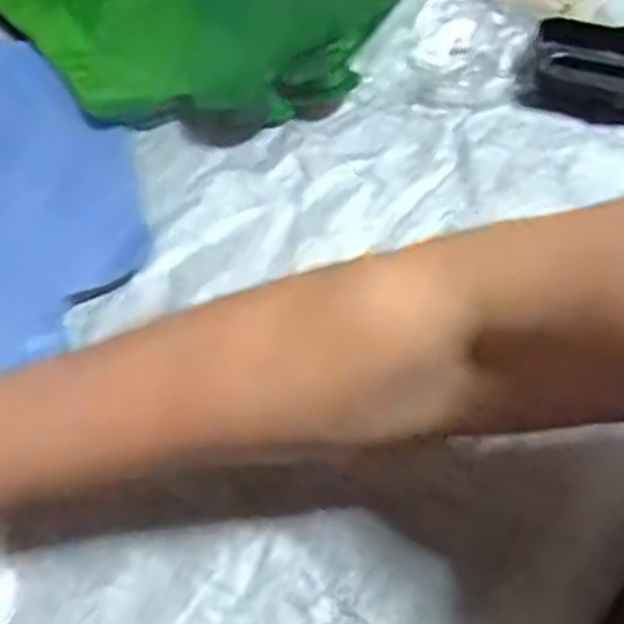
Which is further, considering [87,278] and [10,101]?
[10,101]

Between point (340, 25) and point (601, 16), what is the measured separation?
0.18 m

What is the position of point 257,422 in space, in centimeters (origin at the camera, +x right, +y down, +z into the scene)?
(-1.9, 3.8, 28.3)

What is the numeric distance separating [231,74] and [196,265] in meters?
0.13

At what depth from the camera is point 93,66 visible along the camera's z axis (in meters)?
0.49

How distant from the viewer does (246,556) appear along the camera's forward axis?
0.37 metres

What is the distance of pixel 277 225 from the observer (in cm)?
45.2

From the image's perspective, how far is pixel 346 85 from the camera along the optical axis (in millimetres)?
481

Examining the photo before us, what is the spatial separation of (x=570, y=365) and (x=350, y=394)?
0.08 meters

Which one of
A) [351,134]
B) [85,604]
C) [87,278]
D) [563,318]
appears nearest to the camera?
[563,318]

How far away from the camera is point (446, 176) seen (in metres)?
0.47

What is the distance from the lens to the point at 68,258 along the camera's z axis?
1.425 ft

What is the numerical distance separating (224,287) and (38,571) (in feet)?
0.53

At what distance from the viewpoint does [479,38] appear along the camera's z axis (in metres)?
0.49

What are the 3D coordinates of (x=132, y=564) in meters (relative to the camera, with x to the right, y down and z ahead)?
(-0.080, 0.113, 0.370)

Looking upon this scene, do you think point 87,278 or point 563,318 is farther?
point 87,278

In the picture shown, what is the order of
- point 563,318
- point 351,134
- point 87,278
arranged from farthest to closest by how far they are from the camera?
point 351,134, point 87,278, point 563,318

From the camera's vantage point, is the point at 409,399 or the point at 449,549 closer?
the point at 409,399

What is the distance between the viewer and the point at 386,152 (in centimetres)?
47.1

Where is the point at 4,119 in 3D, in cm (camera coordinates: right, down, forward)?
(-18.3, -11.4, 47.5)

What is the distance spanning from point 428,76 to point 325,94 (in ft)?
0.22

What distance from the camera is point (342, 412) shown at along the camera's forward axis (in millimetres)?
284

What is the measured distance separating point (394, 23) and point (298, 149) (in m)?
0.11
